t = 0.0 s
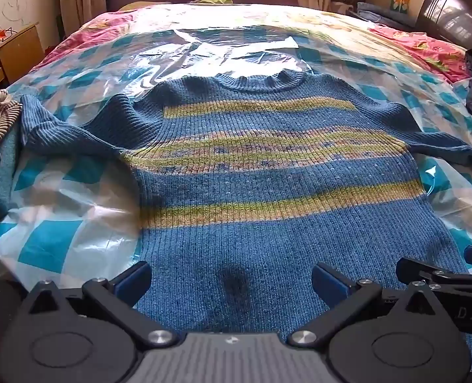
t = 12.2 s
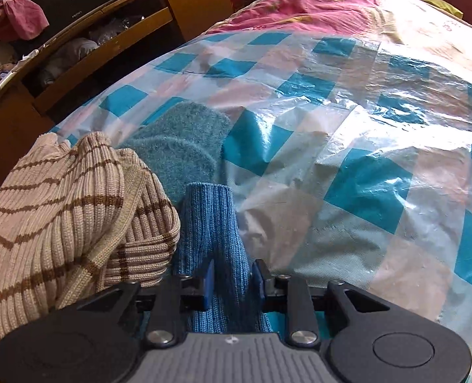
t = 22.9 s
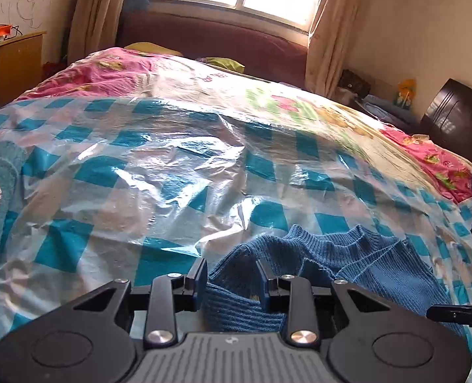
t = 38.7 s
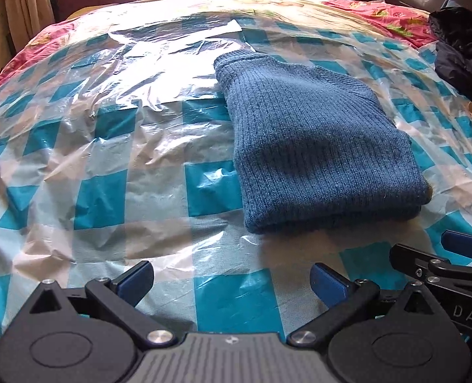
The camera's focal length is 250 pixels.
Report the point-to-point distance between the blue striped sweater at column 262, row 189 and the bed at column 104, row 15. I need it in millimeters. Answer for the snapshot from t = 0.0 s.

1267

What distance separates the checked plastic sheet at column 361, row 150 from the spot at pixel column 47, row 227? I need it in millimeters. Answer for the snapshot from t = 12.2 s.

206

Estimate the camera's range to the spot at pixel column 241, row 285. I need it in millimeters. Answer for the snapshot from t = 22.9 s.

213

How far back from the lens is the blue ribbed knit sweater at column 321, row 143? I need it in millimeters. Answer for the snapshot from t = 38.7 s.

182

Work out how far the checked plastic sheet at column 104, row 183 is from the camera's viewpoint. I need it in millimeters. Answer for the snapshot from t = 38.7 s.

213

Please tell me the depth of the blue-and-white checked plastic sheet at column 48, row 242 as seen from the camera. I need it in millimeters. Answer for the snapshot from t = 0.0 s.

163

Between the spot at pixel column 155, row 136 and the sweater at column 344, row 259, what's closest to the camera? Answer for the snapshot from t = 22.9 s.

sweater at column 344, row 259

